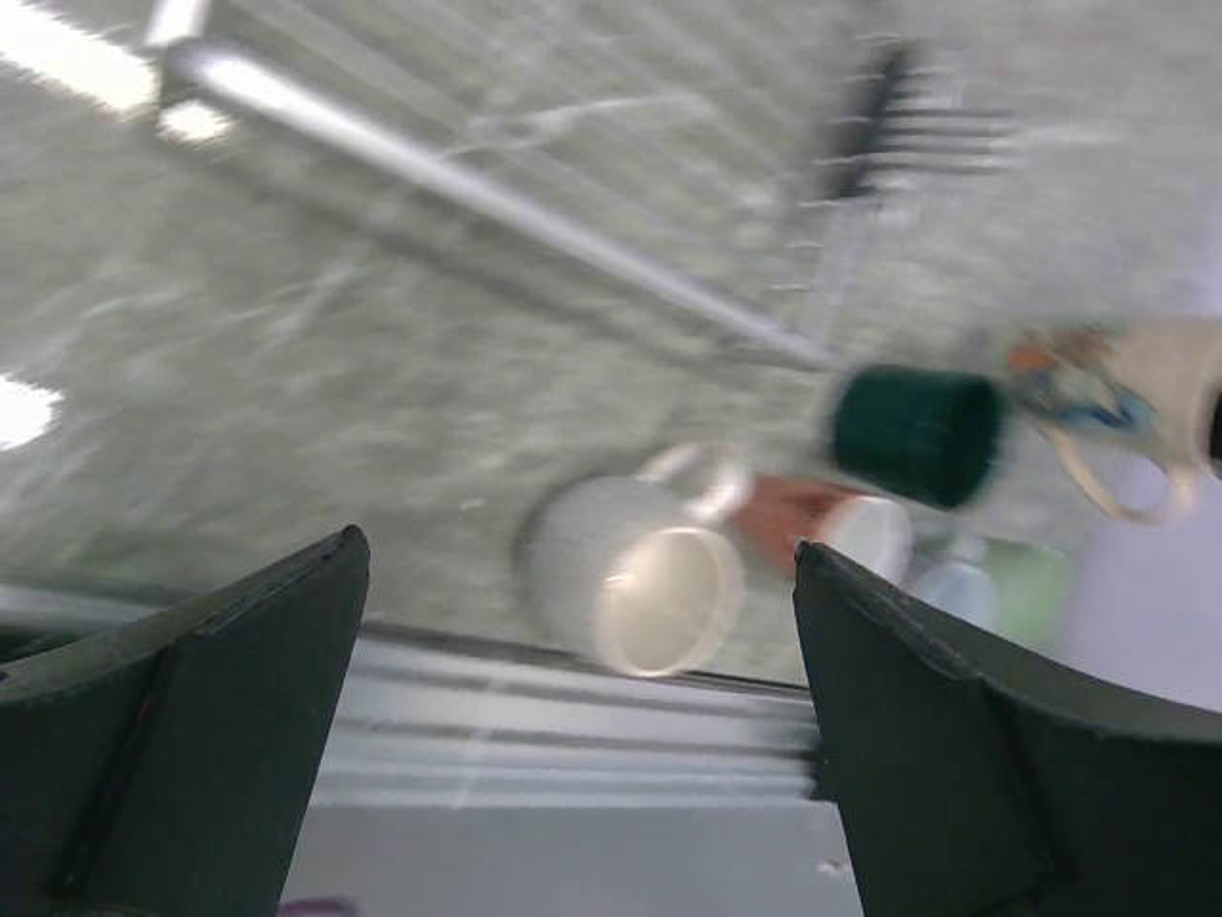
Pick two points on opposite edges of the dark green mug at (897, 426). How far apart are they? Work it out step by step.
True size ≈ 10.7 cm
Edges: (835, 411), (998, 451)
Size in the image = √((998 − 835)² + (451 − 411)²) = 168 px
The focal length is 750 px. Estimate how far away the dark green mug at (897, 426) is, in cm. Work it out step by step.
Depth = focal length × true size ÷ size in the image = 750 × 10.7 ÷ 168 = 47.8 cm
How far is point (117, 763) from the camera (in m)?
0.075
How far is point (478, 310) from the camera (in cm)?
36.1
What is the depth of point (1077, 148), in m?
0.587
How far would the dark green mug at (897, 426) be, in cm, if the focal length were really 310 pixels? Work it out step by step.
Depth = focal length × true size ÷ size in the image = 310 × 10.7 ÷ 168 = 19.7 cm
